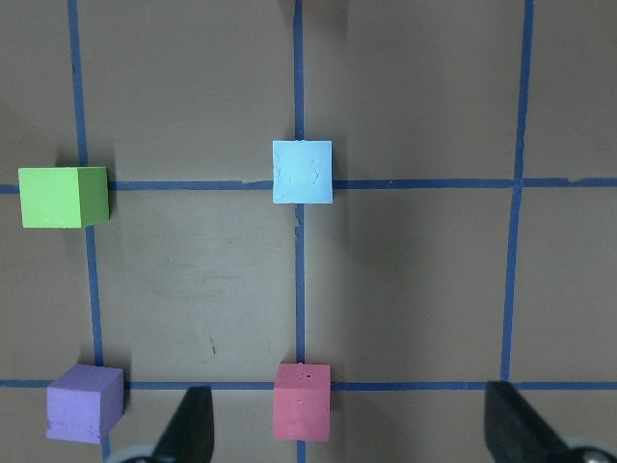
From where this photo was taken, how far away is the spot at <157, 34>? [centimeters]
47.5 cm
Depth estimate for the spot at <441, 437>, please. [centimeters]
53.9 cm
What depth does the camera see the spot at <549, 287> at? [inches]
20.0 in
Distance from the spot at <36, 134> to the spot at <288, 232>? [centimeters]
30.1 cm
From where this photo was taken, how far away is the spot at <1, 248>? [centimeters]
51.4 cm
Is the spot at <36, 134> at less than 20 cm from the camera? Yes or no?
No
